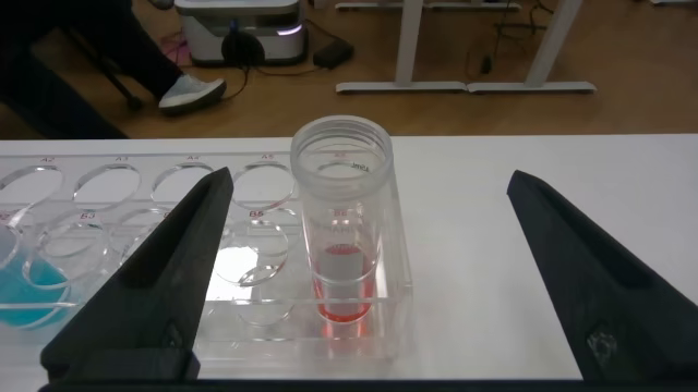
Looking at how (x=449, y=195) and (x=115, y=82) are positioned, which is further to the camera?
(x=115, y=82)

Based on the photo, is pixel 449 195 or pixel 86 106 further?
pixel 86 106

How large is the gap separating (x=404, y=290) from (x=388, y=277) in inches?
0.43

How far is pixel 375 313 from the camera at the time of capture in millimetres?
190

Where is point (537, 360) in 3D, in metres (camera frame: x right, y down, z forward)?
(0.096, 0.082, 0.173)

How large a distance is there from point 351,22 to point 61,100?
62.19 inches

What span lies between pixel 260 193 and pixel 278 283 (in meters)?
0.072

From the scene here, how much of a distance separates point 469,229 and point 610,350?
0.453 feet

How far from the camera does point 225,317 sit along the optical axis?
0.613 ft

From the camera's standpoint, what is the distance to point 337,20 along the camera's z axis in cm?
210.9

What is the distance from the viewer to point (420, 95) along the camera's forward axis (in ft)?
5.152

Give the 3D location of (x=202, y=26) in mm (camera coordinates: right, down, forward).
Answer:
(-647, -776, 1612)

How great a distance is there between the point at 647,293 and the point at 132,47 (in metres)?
1.578

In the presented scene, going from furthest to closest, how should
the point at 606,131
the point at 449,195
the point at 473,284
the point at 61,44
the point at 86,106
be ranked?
the point at 61,44 → the point at 606,131 → the point at 86,106 → the point at 449,195 → the point at 473,284

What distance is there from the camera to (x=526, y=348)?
17.7 cm

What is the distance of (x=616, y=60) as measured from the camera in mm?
1789

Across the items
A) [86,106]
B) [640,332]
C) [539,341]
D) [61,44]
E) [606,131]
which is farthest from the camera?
[61,44]

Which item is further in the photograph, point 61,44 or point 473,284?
point 61,44

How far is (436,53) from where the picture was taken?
1838 millimetres

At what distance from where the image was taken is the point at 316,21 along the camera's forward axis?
2097 millimetres

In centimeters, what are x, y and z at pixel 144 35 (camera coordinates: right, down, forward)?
(-74.7, -60.1, 131.4)

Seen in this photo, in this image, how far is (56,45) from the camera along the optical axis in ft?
6.314

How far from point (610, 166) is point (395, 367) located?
0.225 m
